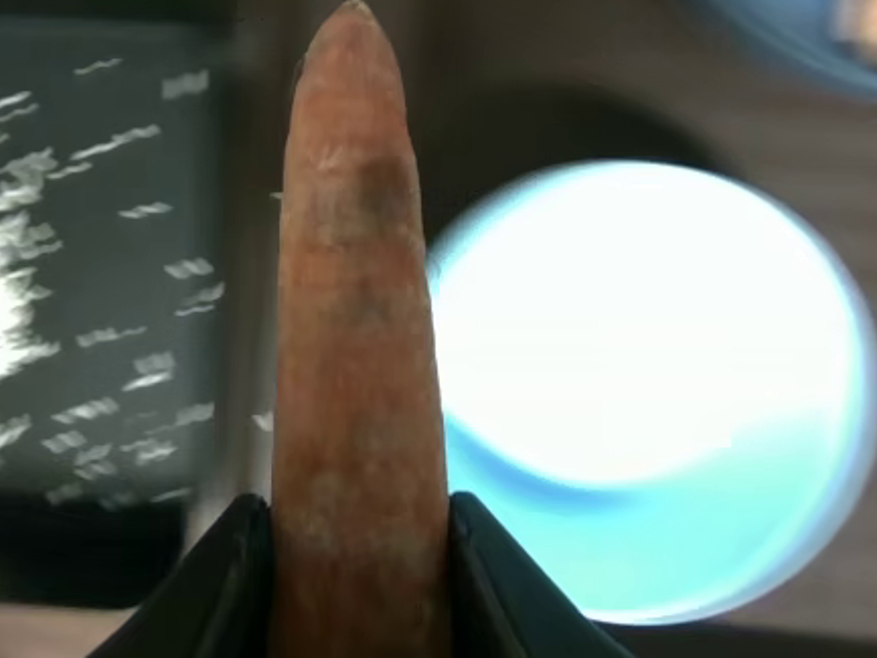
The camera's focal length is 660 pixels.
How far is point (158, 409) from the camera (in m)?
0.22
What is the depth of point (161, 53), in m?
0.21
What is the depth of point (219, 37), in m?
0.21
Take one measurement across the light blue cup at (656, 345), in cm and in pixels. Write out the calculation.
True size ≈ 12.0 cm
Edges: (638, 162), (685, 619)
Apparent size = √((685 − 638)² + (619 − 162)²) = 459 px
